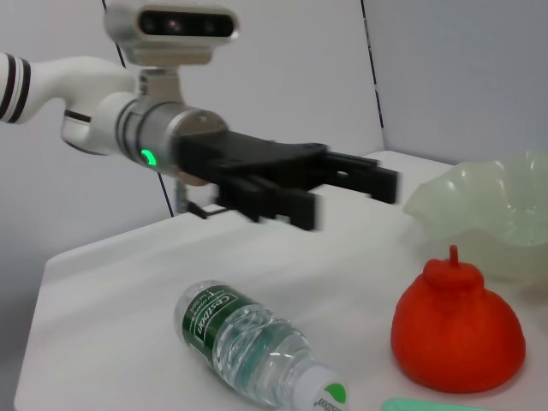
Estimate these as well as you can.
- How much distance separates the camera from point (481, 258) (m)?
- 0.45 meters
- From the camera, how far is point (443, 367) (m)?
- 0.33 meters
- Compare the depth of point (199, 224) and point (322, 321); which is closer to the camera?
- point (322, 321)
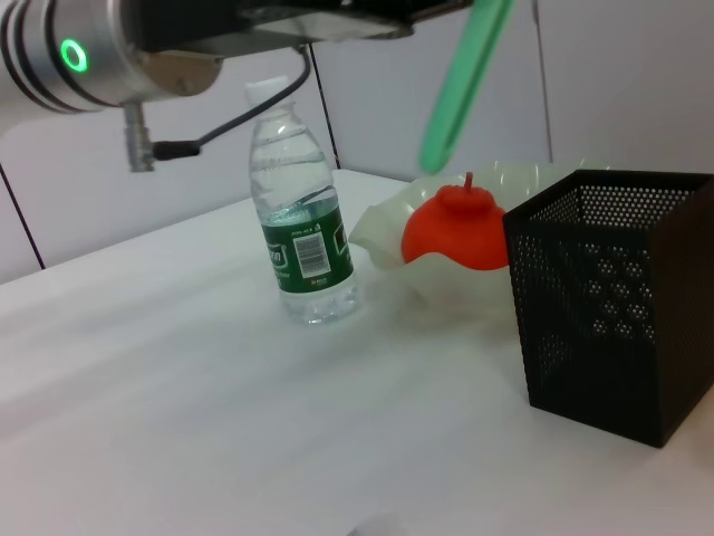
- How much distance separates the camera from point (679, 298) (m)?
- 0.30 meters
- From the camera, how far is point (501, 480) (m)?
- 0.32 meters
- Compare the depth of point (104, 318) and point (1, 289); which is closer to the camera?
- point (104, 318)
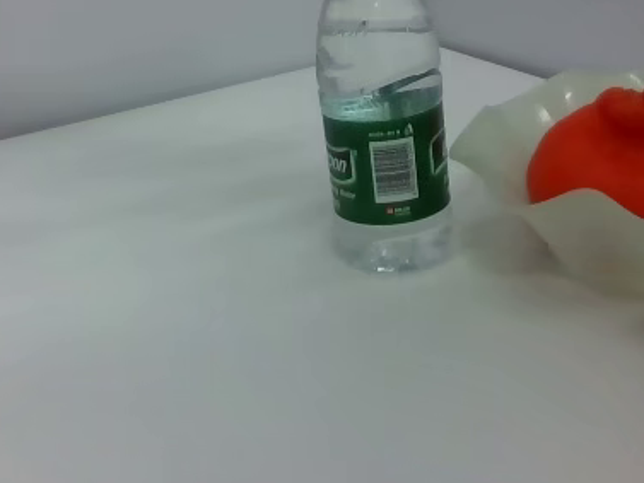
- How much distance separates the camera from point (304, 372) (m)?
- 0.45 meters
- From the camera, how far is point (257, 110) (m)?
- 0.83 meters
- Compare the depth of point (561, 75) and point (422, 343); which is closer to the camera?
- point (422, 343)
